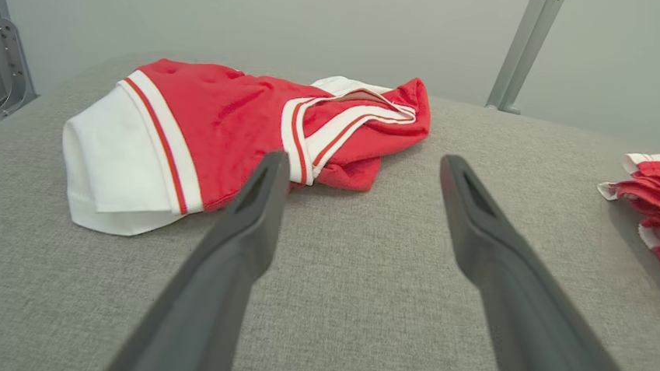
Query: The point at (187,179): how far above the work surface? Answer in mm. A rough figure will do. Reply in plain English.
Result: Relative to the work surface, the height of the point at (187,179) is 32 millimeters.
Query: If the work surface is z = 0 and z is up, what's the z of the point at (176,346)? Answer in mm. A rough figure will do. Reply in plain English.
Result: Relative to the work surface, the height of the point at (176,346) is 131 millimeters.
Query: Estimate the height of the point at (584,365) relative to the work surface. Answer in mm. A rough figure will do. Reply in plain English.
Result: Relative to the work surface, the height of the point at (584,365) is 141 millimeters.
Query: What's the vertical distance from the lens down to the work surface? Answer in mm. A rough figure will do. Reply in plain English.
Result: The lens's height over the work surface is 193 millimeters.
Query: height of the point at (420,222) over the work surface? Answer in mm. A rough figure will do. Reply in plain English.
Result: Measured up from the work surface, the point at (420,222) is at 0 millimeters.
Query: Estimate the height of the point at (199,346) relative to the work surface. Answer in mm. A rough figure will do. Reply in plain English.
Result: Measured up from the work surface, the point at (199,346) is at 129 millimeters.
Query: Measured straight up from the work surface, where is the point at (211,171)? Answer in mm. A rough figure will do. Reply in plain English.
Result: Measured up from the work surface, the point at (211,171) is at 33 millimeters.
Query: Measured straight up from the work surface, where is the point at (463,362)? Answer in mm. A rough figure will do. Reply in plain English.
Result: The point at (463,362) is 0 millimeters above the work surface.
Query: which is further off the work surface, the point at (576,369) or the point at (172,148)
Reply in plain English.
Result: The one that's higher is the point at (576,369).
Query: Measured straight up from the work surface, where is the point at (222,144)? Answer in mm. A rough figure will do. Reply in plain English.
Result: Measured up from the work surface, the point at (222,144) is at 39 millimeters.
